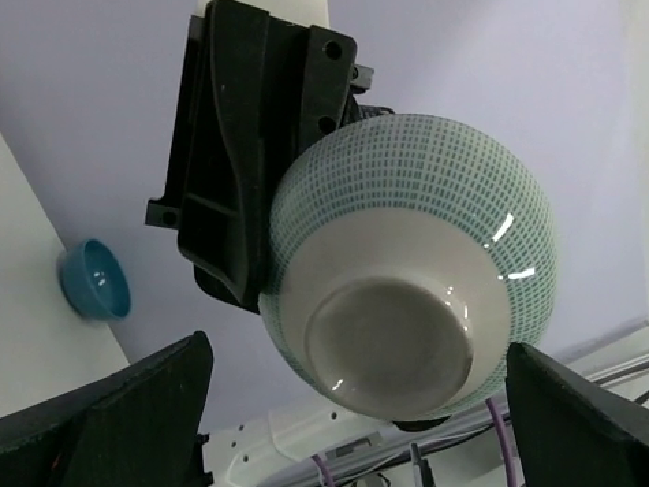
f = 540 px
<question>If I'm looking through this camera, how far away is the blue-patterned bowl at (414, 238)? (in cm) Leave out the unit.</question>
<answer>14.8</answer>
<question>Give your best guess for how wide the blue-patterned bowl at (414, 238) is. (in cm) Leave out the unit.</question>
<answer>9.1</answer>
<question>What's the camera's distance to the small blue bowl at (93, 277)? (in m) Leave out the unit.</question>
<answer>0.729</answer>
